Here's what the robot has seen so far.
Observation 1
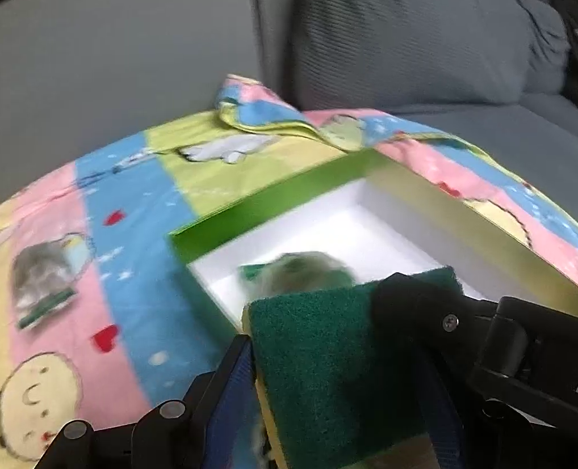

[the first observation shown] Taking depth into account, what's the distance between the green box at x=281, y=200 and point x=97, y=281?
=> 193 millimeters
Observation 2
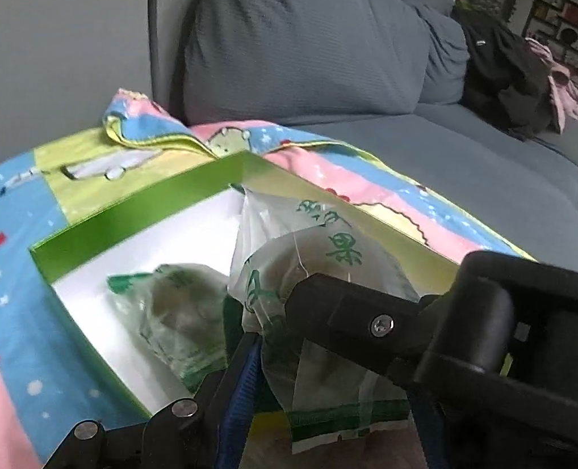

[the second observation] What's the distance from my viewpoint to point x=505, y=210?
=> 506 millimeters
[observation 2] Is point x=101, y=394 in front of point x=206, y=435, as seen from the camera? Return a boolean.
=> false
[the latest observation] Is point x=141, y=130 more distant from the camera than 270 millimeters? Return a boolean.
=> true
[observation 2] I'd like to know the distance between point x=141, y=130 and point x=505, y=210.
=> 582 millimeters
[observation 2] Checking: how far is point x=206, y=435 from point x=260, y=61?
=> 510 millimeters
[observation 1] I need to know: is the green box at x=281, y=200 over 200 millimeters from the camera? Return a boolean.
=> true
